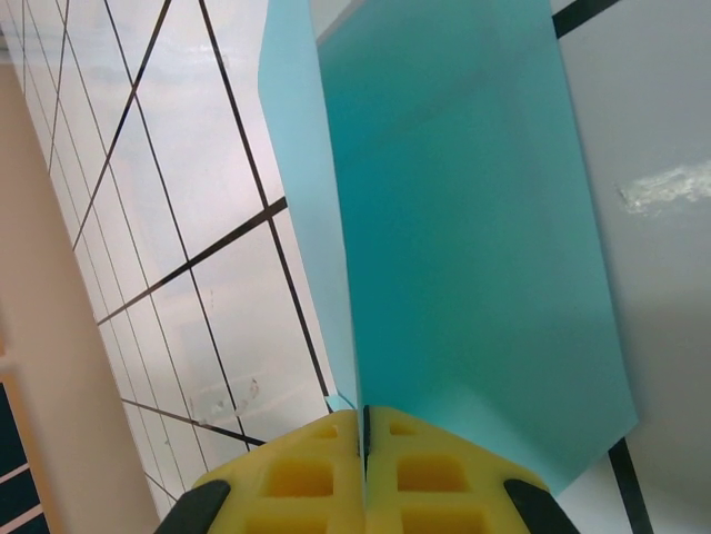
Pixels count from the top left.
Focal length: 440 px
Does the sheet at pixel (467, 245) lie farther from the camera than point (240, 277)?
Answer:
No.
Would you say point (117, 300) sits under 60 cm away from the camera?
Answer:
Yes.
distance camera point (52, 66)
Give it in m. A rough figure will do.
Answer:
~0.38 m.
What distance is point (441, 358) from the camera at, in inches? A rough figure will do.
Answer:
~4 in.
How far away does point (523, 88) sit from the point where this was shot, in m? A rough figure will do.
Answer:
~0.08 m.
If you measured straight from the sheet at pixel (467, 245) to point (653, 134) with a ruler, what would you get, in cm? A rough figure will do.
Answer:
~4 cm.
